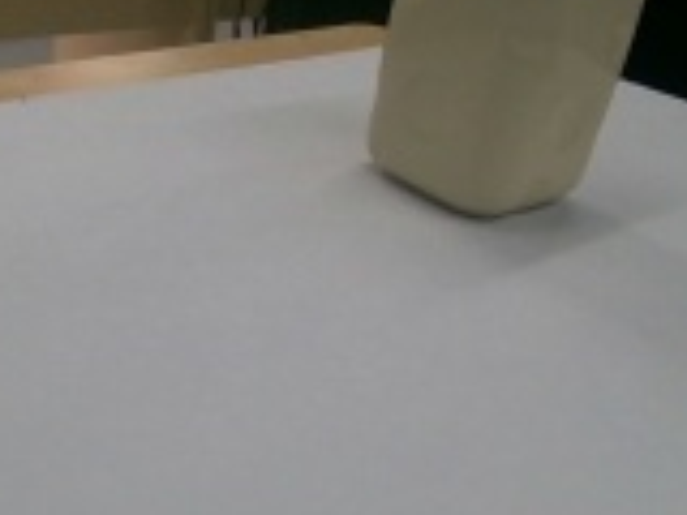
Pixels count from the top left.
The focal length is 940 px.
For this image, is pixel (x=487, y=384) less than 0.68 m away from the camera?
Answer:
Yes
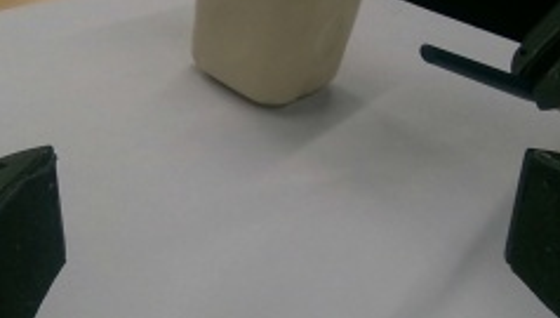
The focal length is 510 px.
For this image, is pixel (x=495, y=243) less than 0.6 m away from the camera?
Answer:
Yes
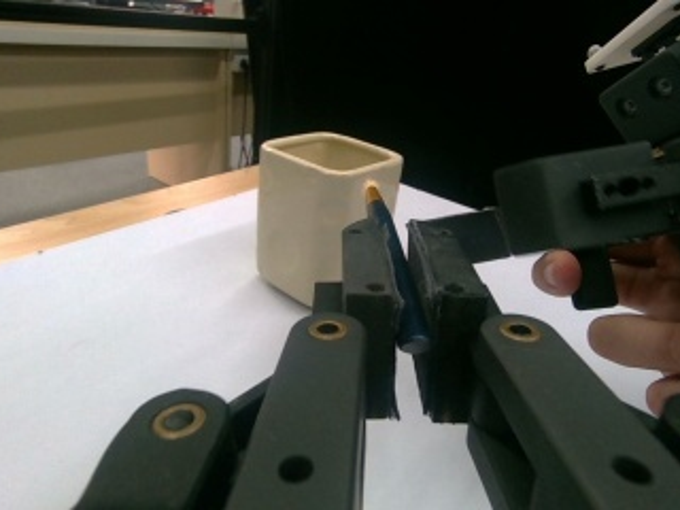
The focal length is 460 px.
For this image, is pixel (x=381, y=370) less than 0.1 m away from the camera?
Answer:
Yes
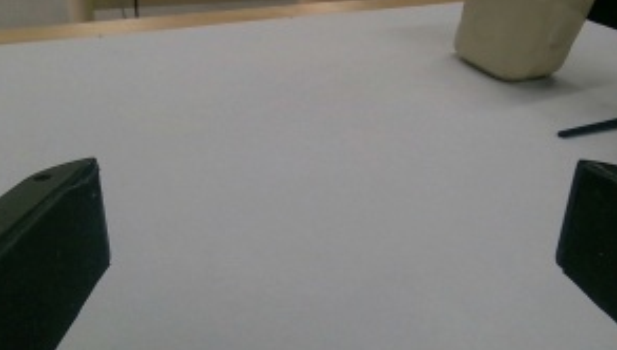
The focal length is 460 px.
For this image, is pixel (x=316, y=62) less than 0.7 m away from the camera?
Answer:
Yes
